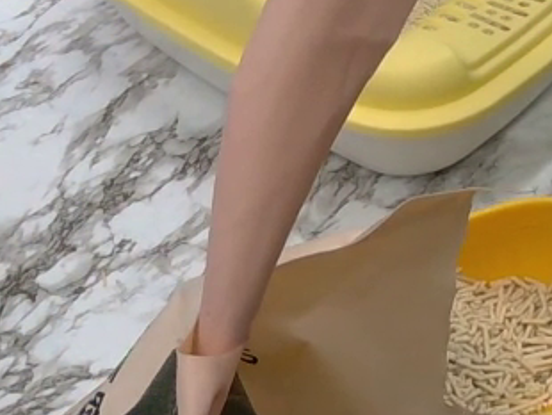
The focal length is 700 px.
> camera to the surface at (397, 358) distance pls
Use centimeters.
14.1 cm
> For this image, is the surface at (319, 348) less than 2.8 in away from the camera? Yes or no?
no
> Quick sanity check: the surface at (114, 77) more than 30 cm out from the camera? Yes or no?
yes
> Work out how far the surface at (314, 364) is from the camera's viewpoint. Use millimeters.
133 mm
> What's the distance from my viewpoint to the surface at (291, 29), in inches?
3.0 in
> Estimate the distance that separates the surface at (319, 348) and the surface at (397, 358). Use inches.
0.7 in
